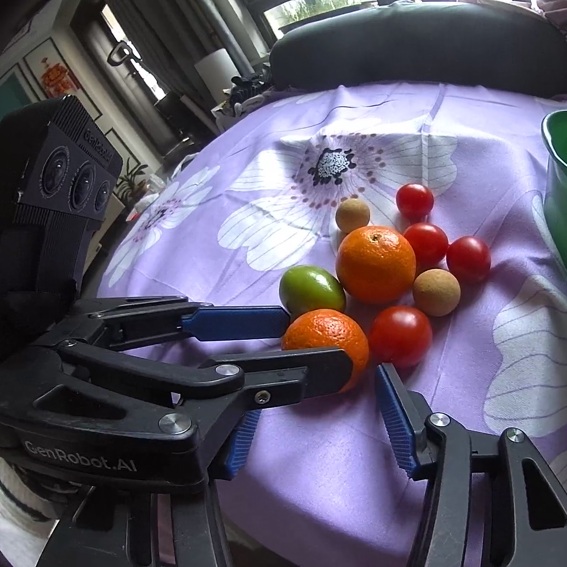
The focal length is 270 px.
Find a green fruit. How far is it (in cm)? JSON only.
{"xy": [308, 288], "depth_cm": 14.7}
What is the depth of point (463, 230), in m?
0.162
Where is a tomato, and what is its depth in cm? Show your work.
Position in the image: (400, 337)
Endpoints: (371, 326), (430, 344)
Size in pixels = sqrt((430 - 371)^2 + (344 - 326)^2) = 62 px
Actual size ≈ 2.9 cm
Depth = focal length * actual size / size in pixels = 270 * 2.9 / 62 = 12.6 cm
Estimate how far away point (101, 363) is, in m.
0.058
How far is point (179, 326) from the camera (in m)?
0.129
